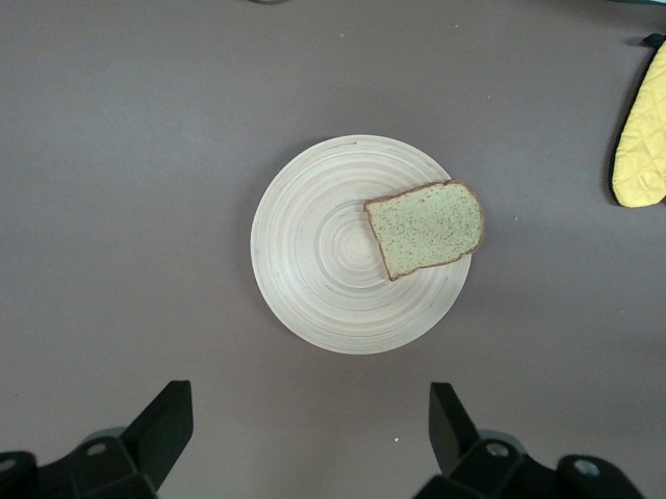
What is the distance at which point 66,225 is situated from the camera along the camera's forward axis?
549 millimetres

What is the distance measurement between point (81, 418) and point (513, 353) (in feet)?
2.20

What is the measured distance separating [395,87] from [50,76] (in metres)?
0.45

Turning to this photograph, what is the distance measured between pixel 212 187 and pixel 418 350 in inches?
15.38

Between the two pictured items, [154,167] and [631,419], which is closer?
[154,167]

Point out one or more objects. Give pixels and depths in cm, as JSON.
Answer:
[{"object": "plate", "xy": [313, 269], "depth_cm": 57.3}, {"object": "toast", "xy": [428, 227], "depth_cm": 53.8}]

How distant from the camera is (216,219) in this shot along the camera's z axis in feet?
1.86

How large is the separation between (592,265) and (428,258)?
0.910ft

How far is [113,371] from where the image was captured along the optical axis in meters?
0.59

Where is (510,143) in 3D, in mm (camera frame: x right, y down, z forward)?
(250, -158, 576)

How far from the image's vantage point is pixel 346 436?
640 mm

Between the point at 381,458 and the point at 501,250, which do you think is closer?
the point at 501,250

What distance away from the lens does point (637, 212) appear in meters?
0.61

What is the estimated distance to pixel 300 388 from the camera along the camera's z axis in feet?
2.04

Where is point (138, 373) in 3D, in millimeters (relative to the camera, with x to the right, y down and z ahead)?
(-293, 178, 595)

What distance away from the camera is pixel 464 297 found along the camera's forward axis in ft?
2.02

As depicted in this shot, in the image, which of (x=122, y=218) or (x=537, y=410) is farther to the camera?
(x=537, y=410)

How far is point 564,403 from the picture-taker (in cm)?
65.4
